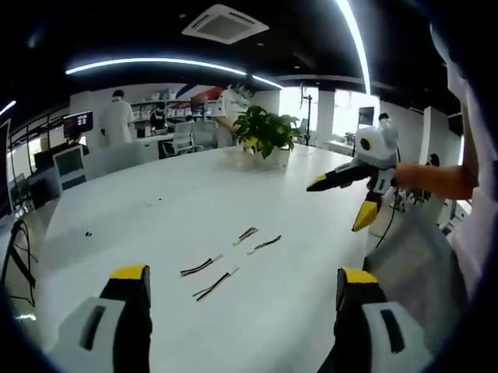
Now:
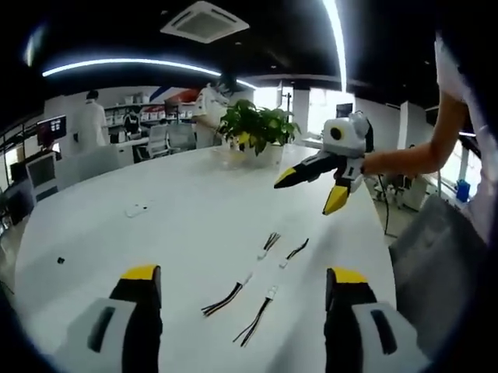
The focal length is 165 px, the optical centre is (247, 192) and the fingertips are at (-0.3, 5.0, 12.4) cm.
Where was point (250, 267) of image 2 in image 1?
[224, 249]
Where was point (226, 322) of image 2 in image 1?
[192, 282]
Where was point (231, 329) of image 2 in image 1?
[194, 288]
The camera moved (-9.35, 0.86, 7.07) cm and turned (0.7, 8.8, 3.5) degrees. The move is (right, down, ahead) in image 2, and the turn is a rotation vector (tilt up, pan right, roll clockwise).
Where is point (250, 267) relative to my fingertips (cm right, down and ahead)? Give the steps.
In image 1: (224, 249)
Lens distortion: small
With the camera's turn undone = (224, 249) rotated by (-0.7, -8.8, -3.5) degrees = (201, 255)
Shift in x = 201 - 250 = -49 px
Pixels from centre = 201 - 247 = -46 px
Depth = (focal length * move right - pixels from centre * move ahead) / shift = (165 * (-9.35) - (-46) * 7.07) / (-49) = (-1542.75 - (-325.22)) / (-49) = -1217.53 / (-49) = 24.8 cm
Right of the camera: about 0.4 cm
Down from the camera: about 12.2 cm
Offset = (right, down, depth) - fingertips = (0.4, 12.2, 24.8) - (-0.3, 5.0, 12.4) = (0.7, 7.2, 12.4) cm
If I closed now, would that point be between the fingertips? no
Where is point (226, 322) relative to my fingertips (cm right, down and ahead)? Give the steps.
In image 1: (192, 282)
Lens distortion: too large to triangulate
Depth by eye: about 15.1 cm
Right of the camera: about -2.6 cm
Down from the camera: about 15.6 cm
Offset = (right, down, depth) - fingertips = (-2.6, 15.6, 15.1) - (-0.3, 5.0, 12.4) = (-2.3, 10.6, 2.7) cm
If I closed now, would that point be between the fingertips? no
